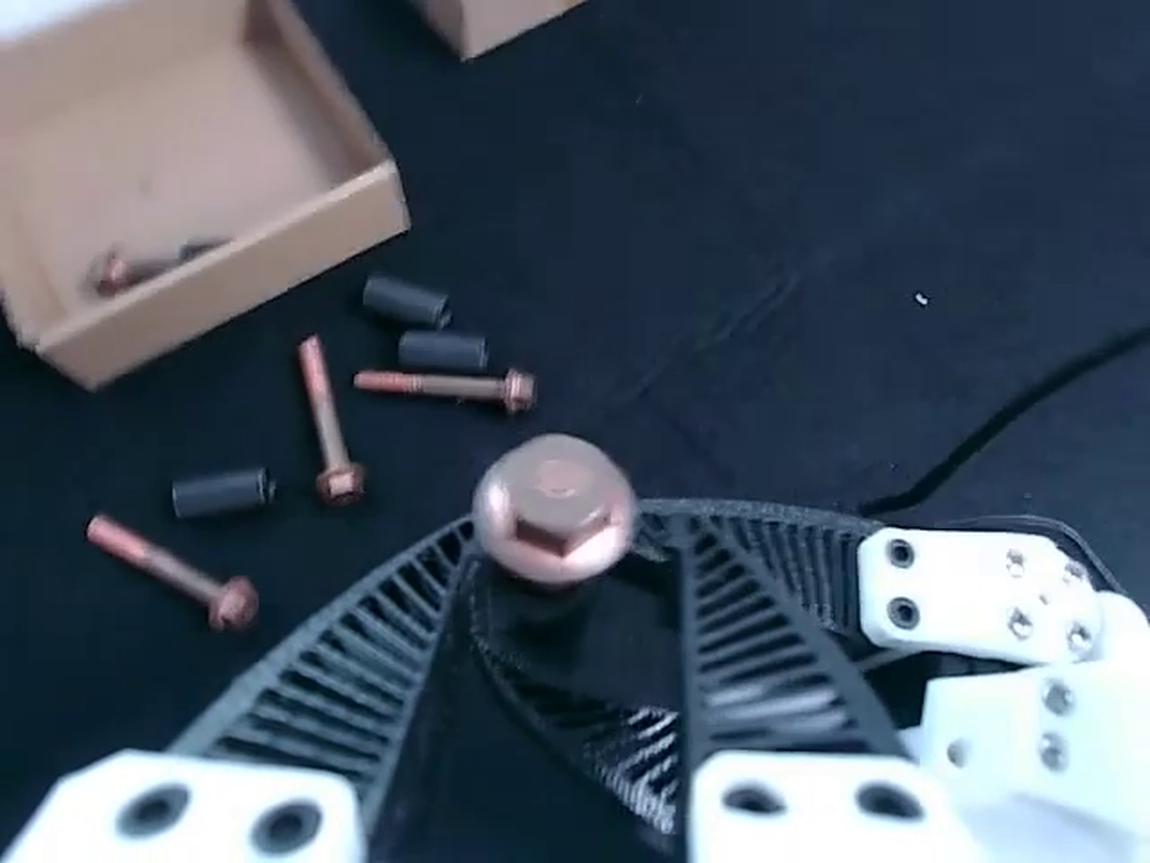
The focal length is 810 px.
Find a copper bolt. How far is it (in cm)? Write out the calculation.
Location: (554, 509)
Edge pixels: (503, 565), (608, 459)
Apparent size = √((608 − 503)² + (565 − 459)²) = 149 px
Physical size ≈ 2.3 cm
Depth = focal length × physical size ÷ apparent size = 810 × 2.3 ÷ 149 = 12.5 cm
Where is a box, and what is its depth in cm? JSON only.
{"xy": [200, 180], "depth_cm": 38.9}
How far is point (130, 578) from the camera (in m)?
0.323
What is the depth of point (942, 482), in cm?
33.1
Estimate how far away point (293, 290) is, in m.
0.379
